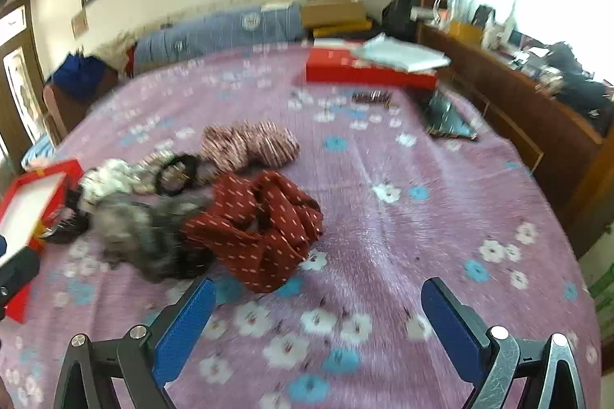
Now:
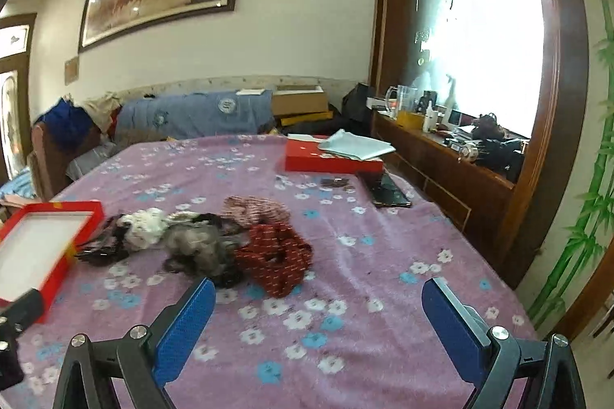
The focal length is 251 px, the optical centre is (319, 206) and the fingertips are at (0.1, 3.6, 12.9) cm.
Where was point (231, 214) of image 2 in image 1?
[211, 154]
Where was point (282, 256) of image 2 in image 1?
[266, 221]
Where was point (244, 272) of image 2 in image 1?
[210, 252]
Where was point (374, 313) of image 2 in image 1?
[416, 344]
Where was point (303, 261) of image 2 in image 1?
[304, 229]
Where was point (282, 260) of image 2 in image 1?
[267, 227]
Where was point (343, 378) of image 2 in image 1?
out of view
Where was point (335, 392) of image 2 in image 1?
out of view
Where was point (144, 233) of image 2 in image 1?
[96, 198]
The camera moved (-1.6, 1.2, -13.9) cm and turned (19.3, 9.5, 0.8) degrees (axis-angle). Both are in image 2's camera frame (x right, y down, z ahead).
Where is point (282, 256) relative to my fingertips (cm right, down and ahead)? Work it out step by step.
In image 1: (266, 221)
Lens distortion: small
Corrected for the turn = (266, 221) rotated by (-19.3, -9.5, -0.8) degrees = (214, 316)
Shift in x = 214 − 282 = -68 px
Pixels from centre = 214 − 319 = -105 px
Depth = (focal length × move right − pixels from centre × move ahead) ÷ shift = (251 × (-1.6) − (-105) × (-13.9)) ÷ (-68) = (-401.6 − 1459.5) ÷ (-68) = -1861.1 ÷ (-68) = 27.4 cm
Right of the camera ≈ -4.1 cm
Down from the camera ≈ 5.6 cm
Offset = (right, down, depth) − fingertips = (-4.1, 5.6, 27.4) − (0.1, 3.6, 12.9) = (-4.2, 2.0, 14.5) cm
Between the fingers? no
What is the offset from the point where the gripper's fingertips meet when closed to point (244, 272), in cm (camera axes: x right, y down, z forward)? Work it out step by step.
In image 1: (210, 252)
Lens distortion: small
Corrected for the turn = (210, 252) rotated by (-19.3, -9.5, -0.8) degrees = (137, 362)
Shift in x = 137 − 244 = -107 px
Pixels from centre = 137 − 319 = -182 px
Depth = (focal length × move right − pixels from centre × move ahead) ÷ shift = (251 × (-1.6) − (-182) × (-13.9)) ÷ (-107) = (-401.6 − 2529.8) ÷ (-107) = -2931.4 ÷ (-107) = 27.4 cm
Right of the camera ≈ -8.6 cm
Down from the camera ≈ 7.7 cm
Offset = (right, down, depth) − fingertips = (-8.6, 7.7, 27.4) − (0.1, 3.6, 12.9) = (-8.7, 4.1, 14.5) cm
Between the fingers? no
